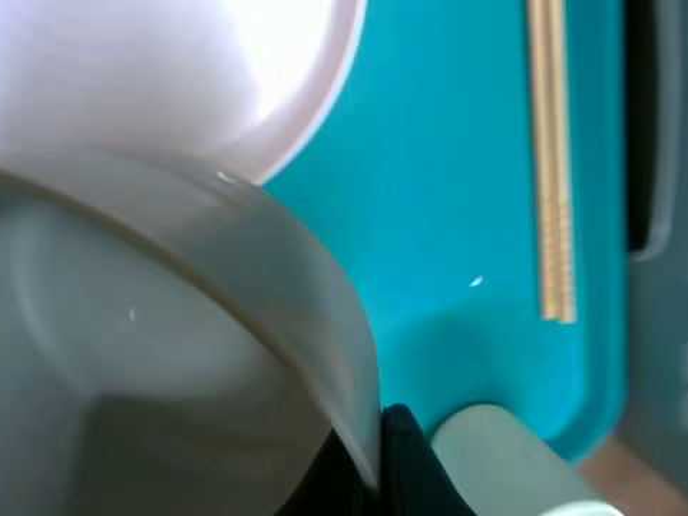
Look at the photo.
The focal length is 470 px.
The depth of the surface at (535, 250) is twenty-four centimetres.
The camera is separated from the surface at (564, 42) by twenty centimetres.
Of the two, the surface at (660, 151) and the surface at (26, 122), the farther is the surface at (660, 151).
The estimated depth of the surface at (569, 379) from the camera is twenty-eight centimetres.
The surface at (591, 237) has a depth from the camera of twenty-four centimetres.
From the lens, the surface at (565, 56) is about twenty-one centimetres away.
